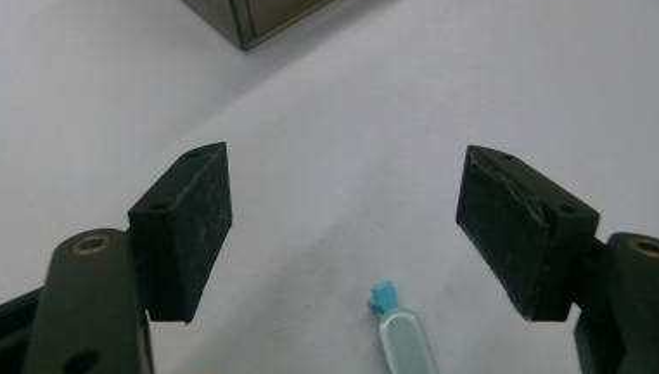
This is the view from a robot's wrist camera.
- depth of the point at x=348, y=125
[cm]
- Close to 18.0 cm.
- How far away does the point at x=543, y=66 sit from the point where this was shot? [cm]
- About 19.9 cm from the camera.
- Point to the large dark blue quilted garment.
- This image doesn't seem to have a large dark blue quilted garment in it.
- how far away is the light blue cap from the camera in this shot
[cm]
- Looks like 12.7 cm.
